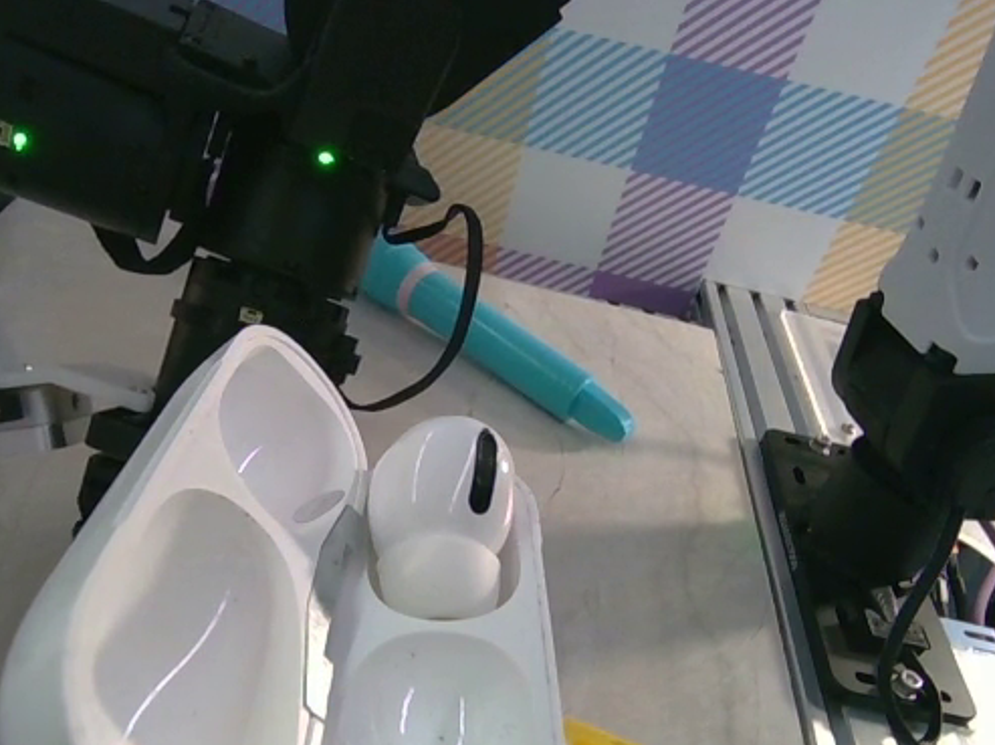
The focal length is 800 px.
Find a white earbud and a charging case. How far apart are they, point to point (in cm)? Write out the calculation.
White earbud: at (443, 483), depth ≈ 7.6 cm
Charging case: at (223, 715), depth ≈ 5.7 cm
Difference in the image plane ≈ 2.3 cm
Depth difference = 7.6 - 5.7 = 1.9 cm
Total distance = √(difference in the image plane² + depth difference²) = √(2.3² + 1.9²) = 3.0 cm
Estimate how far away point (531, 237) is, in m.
0.678
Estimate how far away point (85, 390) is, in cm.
26.3
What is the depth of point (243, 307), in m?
0.247
